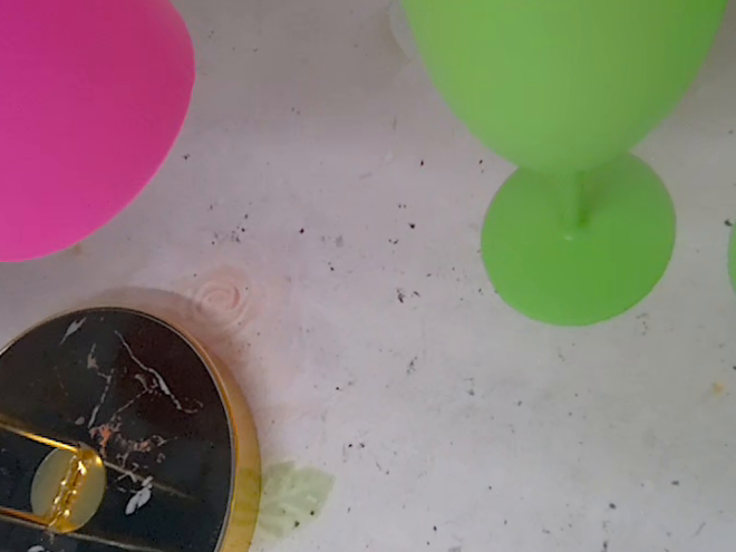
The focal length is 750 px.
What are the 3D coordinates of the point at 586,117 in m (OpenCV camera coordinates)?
(0.052, -0.033, 0.186)

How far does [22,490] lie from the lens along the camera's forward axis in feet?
1.018

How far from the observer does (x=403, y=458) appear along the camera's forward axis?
28.8 cm

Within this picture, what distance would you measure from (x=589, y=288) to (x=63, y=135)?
200 millimetres

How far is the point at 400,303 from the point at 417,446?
5.9 centimetres

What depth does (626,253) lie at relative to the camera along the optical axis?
0.295 metres

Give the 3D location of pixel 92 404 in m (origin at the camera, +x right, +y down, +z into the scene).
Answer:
(-0.118, 0.054, 0.317)

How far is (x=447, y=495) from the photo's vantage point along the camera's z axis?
277 millimetres

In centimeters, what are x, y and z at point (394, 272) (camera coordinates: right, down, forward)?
(1.1, 0.2, 32.4)

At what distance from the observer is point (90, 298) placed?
36.8cm

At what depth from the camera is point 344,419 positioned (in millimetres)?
303

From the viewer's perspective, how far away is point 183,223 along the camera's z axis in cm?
36.9

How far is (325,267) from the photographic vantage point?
335 mm

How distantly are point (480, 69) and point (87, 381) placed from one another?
22.3cm

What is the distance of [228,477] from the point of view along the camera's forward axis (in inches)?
11.20
